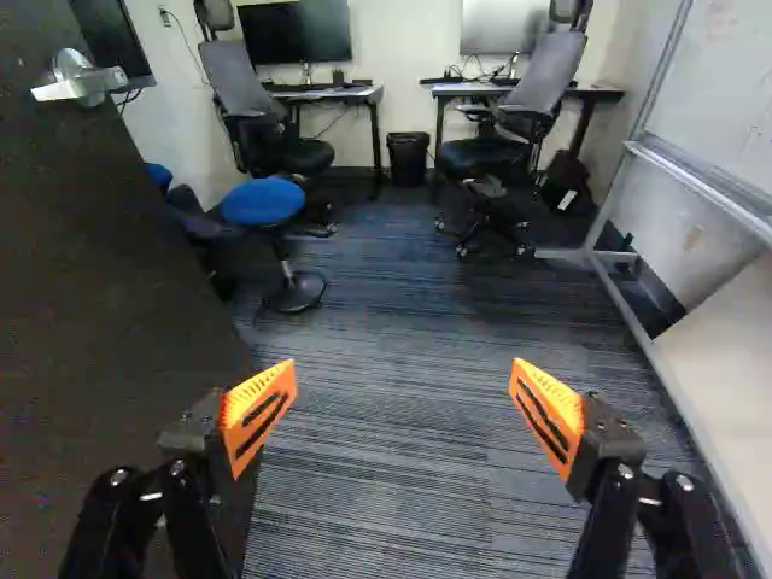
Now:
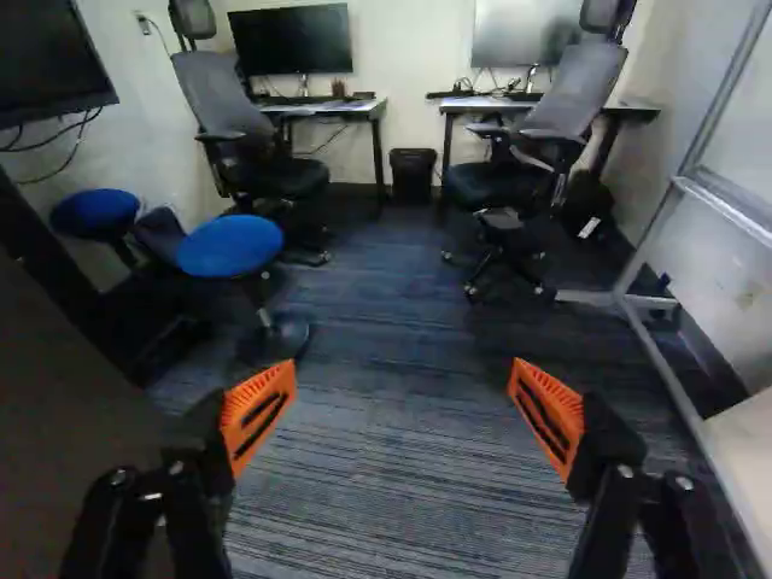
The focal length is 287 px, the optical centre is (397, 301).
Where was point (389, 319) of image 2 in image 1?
[391, 276]
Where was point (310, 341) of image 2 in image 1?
[325, 293]
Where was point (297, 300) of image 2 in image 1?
[309, 264]
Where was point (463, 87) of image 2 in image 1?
[453, 74]
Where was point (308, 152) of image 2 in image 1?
[312, 136]
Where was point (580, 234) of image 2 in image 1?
[560, 206]
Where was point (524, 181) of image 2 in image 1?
[505, 152]
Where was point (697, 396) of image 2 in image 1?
[649, 324]
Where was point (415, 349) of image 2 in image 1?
[415, 297]
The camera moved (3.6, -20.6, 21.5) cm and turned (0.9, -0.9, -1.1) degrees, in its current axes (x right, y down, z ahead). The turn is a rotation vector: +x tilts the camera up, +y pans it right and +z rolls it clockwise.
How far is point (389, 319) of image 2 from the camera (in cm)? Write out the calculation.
Same point in image 1: (391, 276)
Lens distortion: small
Corrected for the turn = (391, 276) rotated by (-0.9, 0.9, 1.1) degrees = (396, 280)
Parallax in y = 280 − 319 = -39 px
Pixels from centre = 280 − 301 = -21 px
Depth = (focal length × move down − pixels from centre × move ahead) ÷ parallax = (287 × (-20.6) − (-21) × 21.5) ÷ (-39) = (-5912.2 − (-451.5)) ÷ (-39) = -5460.7 ÷ (-39) = 140.0 cm
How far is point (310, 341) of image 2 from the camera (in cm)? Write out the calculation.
Same point in image 1: (325, 293)
Lens distortion: small
Corrected for the turn = (325, 293) rotated by (-0.9, 0.9, 1.1) degrees = (330, 296)
Parallax in y = 296 − 341 = -45 px
Pixels from centre = 296 − 301 = -5 px
Depth = (focal length × move down − pixels from centre × move ahead) ÷ parallax = (287 × (-20.6) − (-5) × 21.5) ÷ (-45) = (-5912.2 − (-107.5)) ÷ (-45) = -5804.7 ÷ (-45) = 129.0 cm
